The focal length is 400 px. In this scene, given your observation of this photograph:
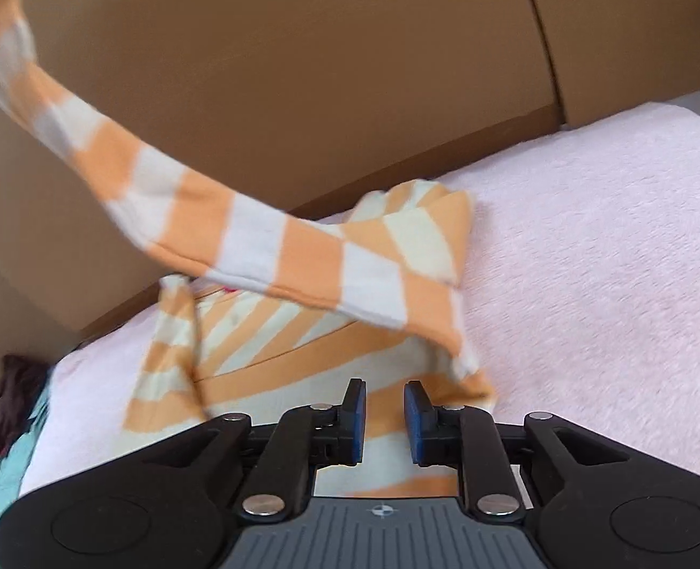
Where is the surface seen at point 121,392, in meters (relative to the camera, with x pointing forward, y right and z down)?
(0.332, -0.224, 0.101)

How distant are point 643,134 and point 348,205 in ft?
0.753

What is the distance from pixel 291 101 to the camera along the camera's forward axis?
9.85 inches

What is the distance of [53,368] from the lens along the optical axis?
46.9 cm

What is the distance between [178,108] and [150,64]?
0.134 ft

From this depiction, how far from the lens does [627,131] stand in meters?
0.212

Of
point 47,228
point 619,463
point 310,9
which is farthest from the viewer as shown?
point 47,228

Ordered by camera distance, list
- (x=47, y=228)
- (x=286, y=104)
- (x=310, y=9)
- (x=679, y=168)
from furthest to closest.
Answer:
(x=47, y=228), (x=286, y=104), (x=310, y=9), (x=679, y=168)

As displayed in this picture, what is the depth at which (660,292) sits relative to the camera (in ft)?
0.425

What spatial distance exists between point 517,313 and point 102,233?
349 mm

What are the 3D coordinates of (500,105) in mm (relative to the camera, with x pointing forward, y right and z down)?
(252, 106, -130)

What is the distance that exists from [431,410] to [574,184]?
6.97 inches

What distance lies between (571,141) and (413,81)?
0.393 ft

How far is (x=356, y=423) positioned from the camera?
0.096 metres

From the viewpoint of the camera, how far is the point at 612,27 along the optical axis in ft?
0.645

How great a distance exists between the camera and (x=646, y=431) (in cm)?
10.1

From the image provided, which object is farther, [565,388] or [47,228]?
[47,228]

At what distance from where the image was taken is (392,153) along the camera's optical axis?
0.282 m

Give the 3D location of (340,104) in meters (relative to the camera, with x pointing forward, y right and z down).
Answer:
(0.254, -0.009, -0.123)

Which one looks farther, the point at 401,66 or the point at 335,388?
the point at 401,66

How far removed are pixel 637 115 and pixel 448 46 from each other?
0.504ft

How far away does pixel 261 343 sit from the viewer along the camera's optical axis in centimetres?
24.9

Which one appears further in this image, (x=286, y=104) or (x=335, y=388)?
(x=286, y=104)
